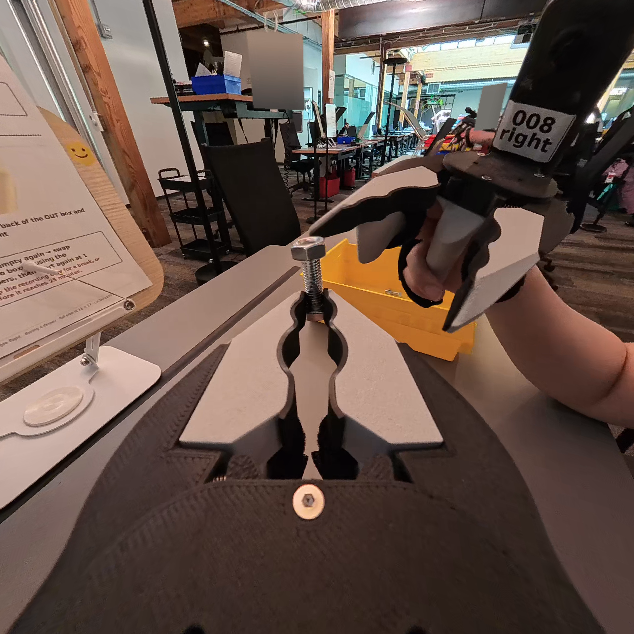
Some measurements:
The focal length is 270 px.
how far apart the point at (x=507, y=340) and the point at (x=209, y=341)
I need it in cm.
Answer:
45.1 cm.
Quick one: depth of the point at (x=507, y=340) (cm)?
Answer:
31.8 cm.
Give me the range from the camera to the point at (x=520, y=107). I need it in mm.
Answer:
166 mm.
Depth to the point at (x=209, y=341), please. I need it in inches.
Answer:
18.9 in.
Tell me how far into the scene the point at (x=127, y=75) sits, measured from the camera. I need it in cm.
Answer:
378.6 cm.
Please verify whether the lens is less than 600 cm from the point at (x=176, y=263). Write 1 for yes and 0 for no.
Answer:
1
